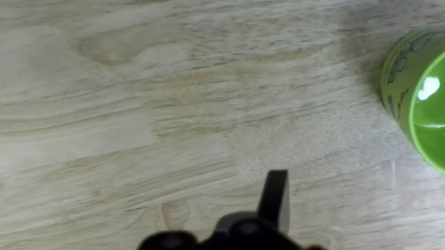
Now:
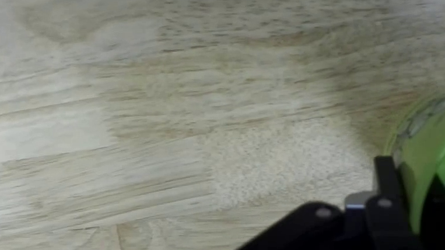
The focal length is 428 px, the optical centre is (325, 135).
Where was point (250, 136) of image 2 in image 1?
[264, 130]
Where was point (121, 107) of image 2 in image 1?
[161, 113]
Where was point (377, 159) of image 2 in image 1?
moved
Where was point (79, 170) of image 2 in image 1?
[129, 164]
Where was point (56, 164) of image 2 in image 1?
[110, 160]
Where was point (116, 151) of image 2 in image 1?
[158, 147]
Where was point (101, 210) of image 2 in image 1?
[148, 194]
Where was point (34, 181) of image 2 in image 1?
[93, 174]
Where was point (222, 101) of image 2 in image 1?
[241, 104]
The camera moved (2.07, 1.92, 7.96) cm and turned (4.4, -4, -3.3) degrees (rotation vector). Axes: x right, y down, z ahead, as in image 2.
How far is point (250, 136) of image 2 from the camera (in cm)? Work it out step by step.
In image 1: (264, 130)
Lens distortion: small
Corrected for the turn = (264, 130) rotated by (-4.4, 4, 3.3) degrees = (294, 160)
Shift in x = 294 - 250 = 44 px
Pixels from centre = 294 - 325 = -31 px
Depth = (focal length * move right - pixels from centre * move ahead) / shift = (428 * 2.07 - (-31) * 7.96) / 44 = (885.96 - (-246.76)) / 44 = 1132.72 / 44 = 25.7 cm
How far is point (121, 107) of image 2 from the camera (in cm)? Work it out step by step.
In image 1: (161, 113)
Lens distortion: small
Corrected for the turn = (161, 113) rotated by (-4.4, 4, 3.3) degrees = (195, 138)
Shift in x = 195 - 121 = 74 px
Pixels from centre = 195 - 325 = -130 px
Depth = (focal length * move right - pixels from centre * move ahead) / shift = (428 * 2.07 - (-130) * 7.96) / 74 = (885.96 - (-1034.8)) / 74 = 1920.76 / 74 = 26.0 cm
